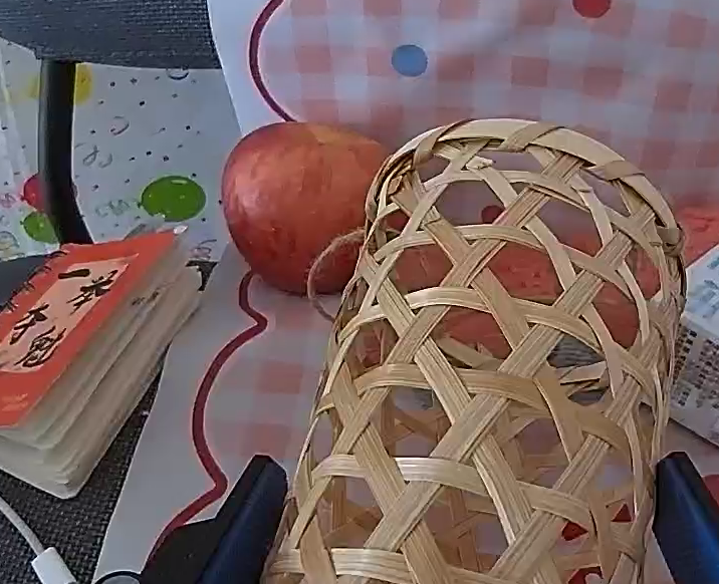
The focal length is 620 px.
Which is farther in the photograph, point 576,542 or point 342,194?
point 342,194

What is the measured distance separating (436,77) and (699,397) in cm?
16.3

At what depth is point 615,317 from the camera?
0.104 metres

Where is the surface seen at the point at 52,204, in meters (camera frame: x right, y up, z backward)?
(-0.168, 0.047, -0.306)

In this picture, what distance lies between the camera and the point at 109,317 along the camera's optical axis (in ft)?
0.663

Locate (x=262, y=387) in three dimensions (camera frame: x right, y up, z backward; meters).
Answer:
(-0.035, -0.034, -0.218)

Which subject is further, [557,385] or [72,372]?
[72,372]

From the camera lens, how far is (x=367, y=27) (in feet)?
0.777

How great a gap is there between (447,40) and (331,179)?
73mm

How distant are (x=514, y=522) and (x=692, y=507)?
0.110 feet

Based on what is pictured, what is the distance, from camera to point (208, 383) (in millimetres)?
219

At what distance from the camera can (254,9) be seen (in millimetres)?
237

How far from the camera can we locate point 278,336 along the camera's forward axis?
0.237 metres

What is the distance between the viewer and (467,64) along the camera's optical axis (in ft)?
0.785

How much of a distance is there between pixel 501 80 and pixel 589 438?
189 millimetres

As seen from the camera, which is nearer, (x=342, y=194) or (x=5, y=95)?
(x=342, y=194)

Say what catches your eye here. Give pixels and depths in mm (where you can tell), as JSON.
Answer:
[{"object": "woven bamboo basket", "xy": [470, 457], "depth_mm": 84}, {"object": "red apple", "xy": [299, 206], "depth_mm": 232}, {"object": "white cable", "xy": [53, 574]}, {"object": "small orange notebook", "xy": [58, 356], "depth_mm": 189}]

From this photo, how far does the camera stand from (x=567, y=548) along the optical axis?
8.0 centimetres
